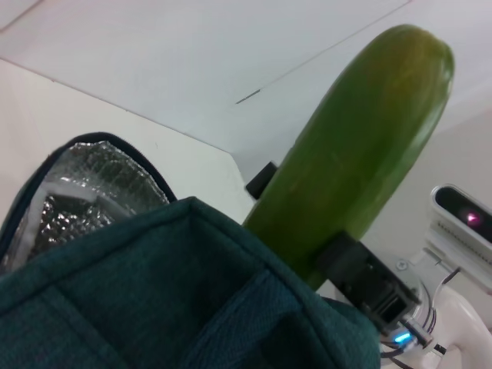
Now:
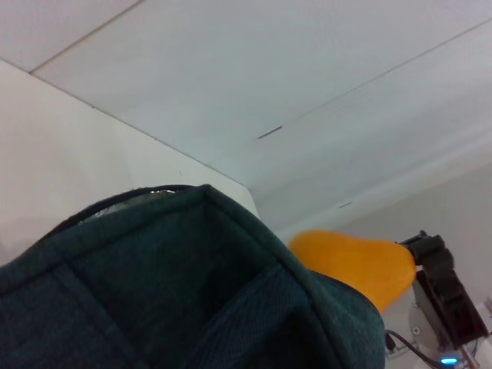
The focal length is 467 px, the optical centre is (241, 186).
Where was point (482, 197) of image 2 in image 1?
[471, 149]
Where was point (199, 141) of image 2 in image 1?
[174, 109]
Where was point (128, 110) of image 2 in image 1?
[94, 81]
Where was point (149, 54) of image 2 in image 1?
[108, 21]
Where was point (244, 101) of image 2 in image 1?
[218, 65]
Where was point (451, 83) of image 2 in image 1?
[435, 35]
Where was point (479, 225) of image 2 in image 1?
[468, 177]
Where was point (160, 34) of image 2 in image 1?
out of view
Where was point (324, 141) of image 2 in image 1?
[306, 102]
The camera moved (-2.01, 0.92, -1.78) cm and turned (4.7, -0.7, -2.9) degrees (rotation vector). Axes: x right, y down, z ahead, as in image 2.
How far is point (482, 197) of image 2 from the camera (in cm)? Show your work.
Same point in image 1: (471, 149)
Lens distortion: small
With the camera's turn undone = (471, 149) rotated by (-4.7, 0.7, 2.9) degrees = (478, 199)
Shift in x = 478 − 482 = -4 px, too small to triangulate
Depth ≈ 149.6 cm
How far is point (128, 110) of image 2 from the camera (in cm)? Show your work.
Same point in image 1: (94, 81)
Lens distortion: small
With the camera's turn undone = (94, 81) rotated by (-4.7, 0.7, 2.9) degrees = (107, 114)
Shift in x = 107 − 128 = -21 px
Pixels from centre = 107 − 241 = -134 px
Depth = (focal length × move right − pixels from centre × move ahead) / shift = (467 × (-2.01) − (-134) × (-1.78)) / (-21) = (-938.67 − 238.52) / (-21) = -1177.19 / (-21) = 56.1 cm
